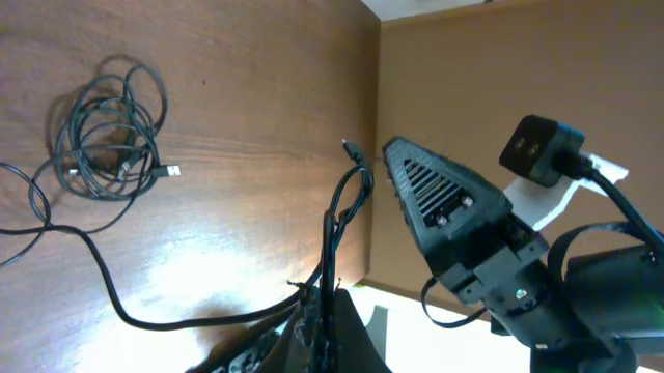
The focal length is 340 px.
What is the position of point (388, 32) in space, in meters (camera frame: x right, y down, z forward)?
(0.169, -0.470, 1.019)

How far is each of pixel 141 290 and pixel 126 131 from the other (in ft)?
0.65

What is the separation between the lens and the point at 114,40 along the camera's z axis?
0.37 m

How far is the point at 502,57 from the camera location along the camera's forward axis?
2.845 feet

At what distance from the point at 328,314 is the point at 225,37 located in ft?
1.71

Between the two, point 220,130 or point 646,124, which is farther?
point 646,124

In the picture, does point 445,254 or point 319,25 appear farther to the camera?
point 319,25

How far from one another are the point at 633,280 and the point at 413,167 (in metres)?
0.15

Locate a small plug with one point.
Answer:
(351, 152)

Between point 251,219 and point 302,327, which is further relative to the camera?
point 251,219

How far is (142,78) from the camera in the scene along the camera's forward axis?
15.68 inches

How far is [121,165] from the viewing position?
360 millimetres

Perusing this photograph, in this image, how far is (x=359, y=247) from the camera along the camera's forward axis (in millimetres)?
1013

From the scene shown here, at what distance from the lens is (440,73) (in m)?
0.95

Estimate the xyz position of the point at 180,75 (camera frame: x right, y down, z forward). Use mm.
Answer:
(-201, -148, 442)

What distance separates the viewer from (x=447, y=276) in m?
0.21

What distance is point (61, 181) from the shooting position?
333 millimetres

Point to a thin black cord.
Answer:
(337,224)

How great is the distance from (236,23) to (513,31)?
0.71 meters
